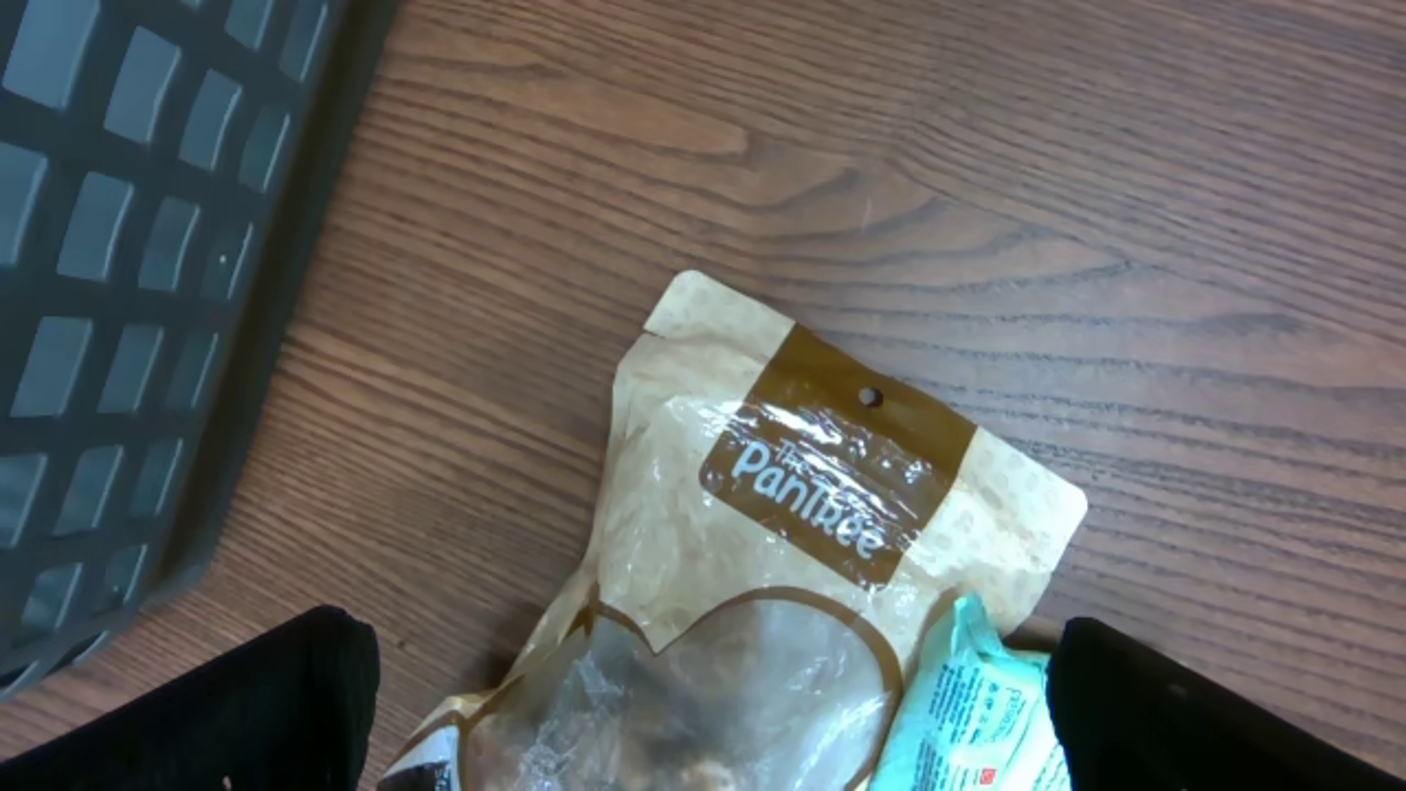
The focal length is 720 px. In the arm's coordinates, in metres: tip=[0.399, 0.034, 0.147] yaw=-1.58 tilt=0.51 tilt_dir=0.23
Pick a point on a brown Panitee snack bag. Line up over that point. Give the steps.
Brown Panitee snack bag: at (818, 506)
Going straight down, the gripper lands at: (755, 522)
Error right in the picture: about 0.019 m
Error up in the picture: about 0.005 m
Picture right, in the arm's axes = (cos(yaw), sin(yaw)) = (cos(-1.58), sin(-1.58)) = (-0.009, -1.000)
Picture up, in the arm's axes = (-sin(yaw), cos(yaw)) = (1.000, -0.009)
Move = error right * picture right + error up * picture up = 0.019 * (-0.009, -1.000) + 0.005 * (1.000, -0.009) = (0.005, -0.019) m
Goal = tip + move = (0.399, 0.034) + (0.005, -0.019) = (0.404, 0.015) m
Distance to move = sqrt(0.005^2 + (-0.019)^2) = 0.01965 m
Lined up before moving (within 0.02 m)? 0.01965 < 0.02, so yes
